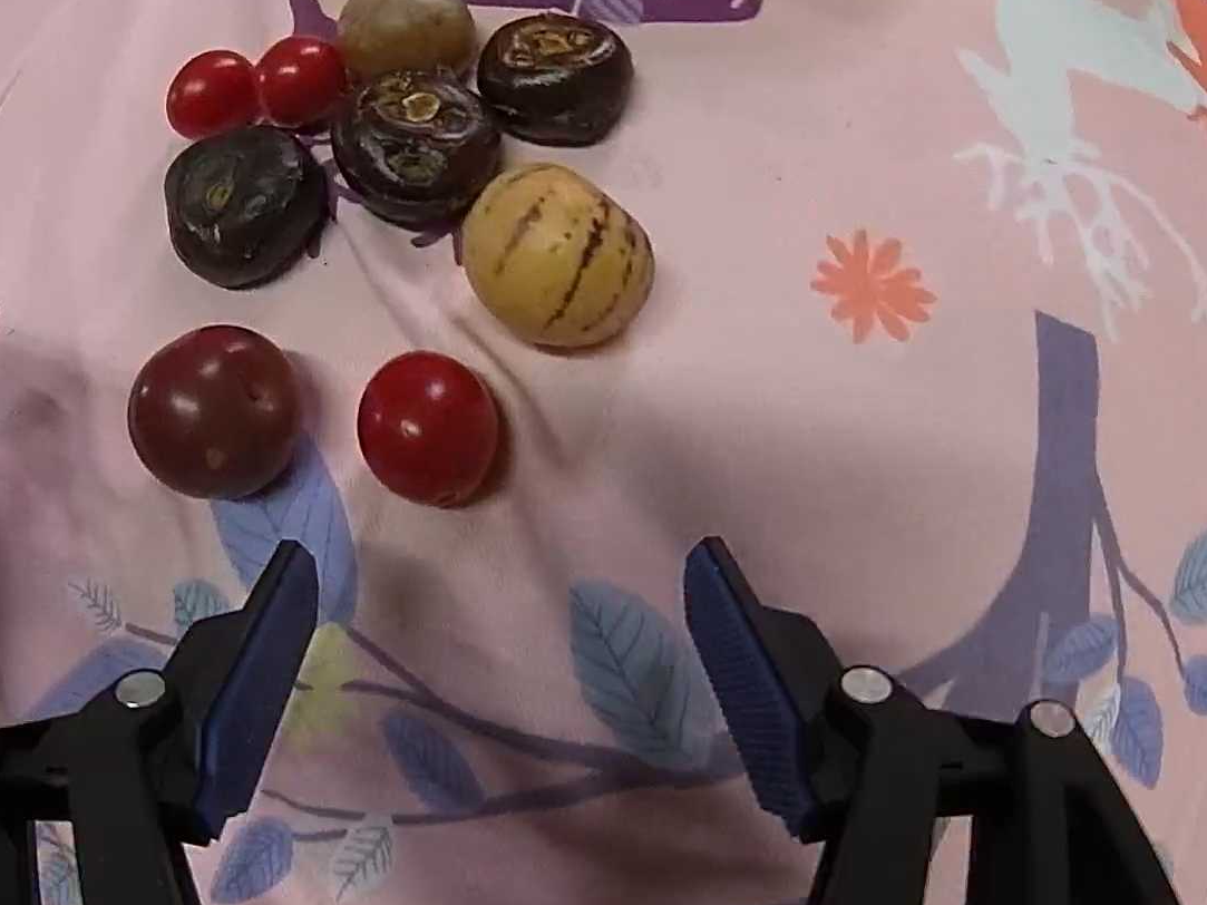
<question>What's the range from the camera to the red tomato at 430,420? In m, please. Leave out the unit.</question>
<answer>0.135</answer>
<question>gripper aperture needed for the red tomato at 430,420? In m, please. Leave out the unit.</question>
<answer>0.030</answer>
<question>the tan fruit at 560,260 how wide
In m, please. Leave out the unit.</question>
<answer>0.040</answer>
